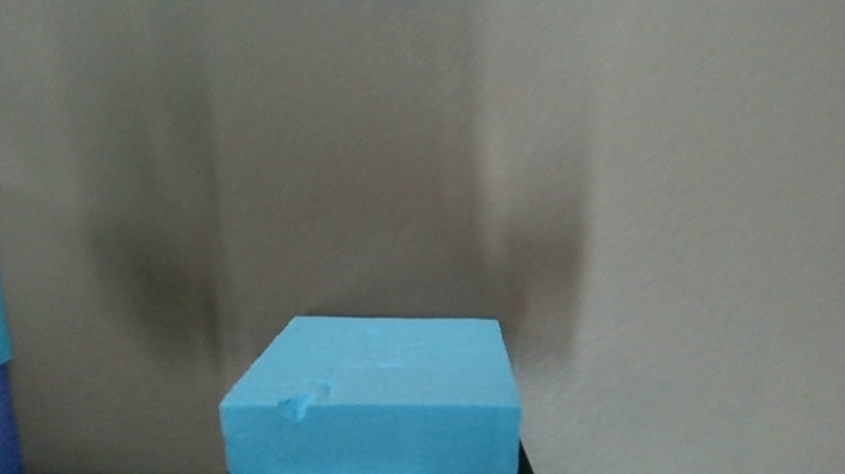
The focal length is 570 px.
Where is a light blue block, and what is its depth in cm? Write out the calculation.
Position in the image: (371, 430)
Edges: (229, 463), (516, 463)
Apparent span = 516 - 229 = 287 px
Physical span ~ 5.7 cm
Depth = focal length * physical span / apparent span = 570 * 5.7 / 287 = 11.3 cm
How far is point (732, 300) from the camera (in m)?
0.162
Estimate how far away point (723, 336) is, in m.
0.165
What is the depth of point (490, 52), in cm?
15.0
